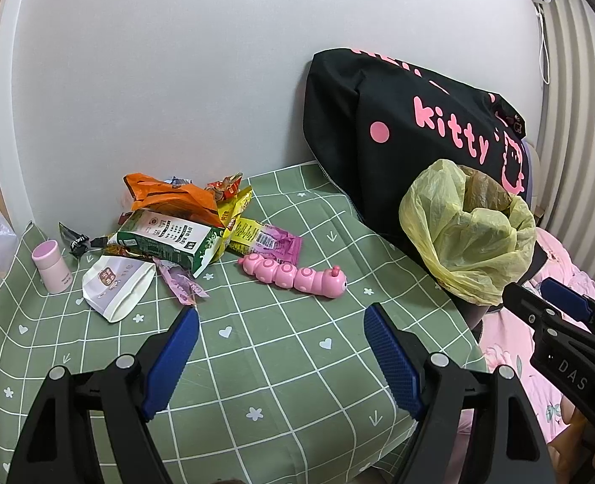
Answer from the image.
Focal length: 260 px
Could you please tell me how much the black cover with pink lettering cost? I'm sorry, but the photo doesn't show what it cost.
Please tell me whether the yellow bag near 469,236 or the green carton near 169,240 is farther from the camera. green carton
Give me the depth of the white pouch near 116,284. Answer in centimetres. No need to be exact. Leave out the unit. 26
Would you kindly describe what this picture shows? Black and blue gripper fingers reach over a table with a green checked cloth, which holds a pile of wrappers and packages, a pink segmented toy and a small pink container, with a lined bin and a black cover with pink lettering behind.
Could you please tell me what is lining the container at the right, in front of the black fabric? A yellowish plastic bag
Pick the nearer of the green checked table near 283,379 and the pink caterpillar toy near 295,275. green checked table
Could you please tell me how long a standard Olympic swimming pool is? A standard Olympic swimming pool is 50 metres long.
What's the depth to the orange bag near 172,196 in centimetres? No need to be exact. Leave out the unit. 29
